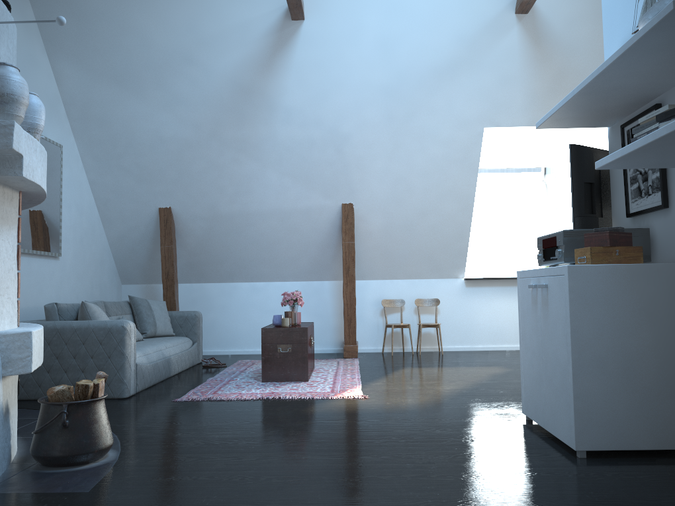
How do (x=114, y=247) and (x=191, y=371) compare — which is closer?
(x=191, y=371)

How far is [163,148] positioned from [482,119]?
3573 millimetres

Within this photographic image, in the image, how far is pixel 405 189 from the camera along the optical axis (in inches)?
274

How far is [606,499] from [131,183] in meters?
6.08

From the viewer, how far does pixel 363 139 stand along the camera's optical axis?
657 centimetres

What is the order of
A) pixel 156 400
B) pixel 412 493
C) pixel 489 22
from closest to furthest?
pixel 412 493
pixel 156 400
pixel 489 22

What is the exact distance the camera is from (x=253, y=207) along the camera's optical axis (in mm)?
7114

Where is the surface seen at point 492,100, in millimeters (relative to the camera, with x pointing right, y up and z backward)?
(1655, 1630, -6287)

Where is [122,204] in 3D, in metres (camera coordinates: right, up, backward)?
(-2.60, 0.59, -7.10)

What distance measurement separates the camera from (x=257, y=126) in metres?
6.48

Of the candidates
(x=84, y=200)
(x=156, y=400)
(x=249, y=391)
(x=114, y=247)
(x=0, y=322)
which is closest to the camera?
(x=0, y=322)

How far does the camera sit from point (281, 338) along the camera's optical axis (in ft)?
17.5

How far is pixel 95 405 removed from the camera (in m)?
2.92

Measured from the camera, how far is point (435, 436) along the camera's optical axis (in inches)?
128

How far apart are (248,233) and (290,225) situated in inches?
21.8

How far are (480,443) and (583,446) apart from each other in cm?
52

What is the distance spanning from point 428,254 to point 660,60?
196 inches

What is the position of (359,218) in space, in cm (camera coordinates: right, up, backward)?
(27, 42, -721)

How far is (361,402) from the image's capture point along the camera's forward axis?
14.1 ft

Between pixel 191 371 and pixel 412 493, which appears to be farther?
pixel 191 371

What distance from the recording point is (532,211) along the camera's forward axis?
24.0 meters

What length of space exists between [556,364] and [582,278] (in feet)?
1.63

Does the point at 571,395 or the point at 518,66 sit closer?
the point at 571,395
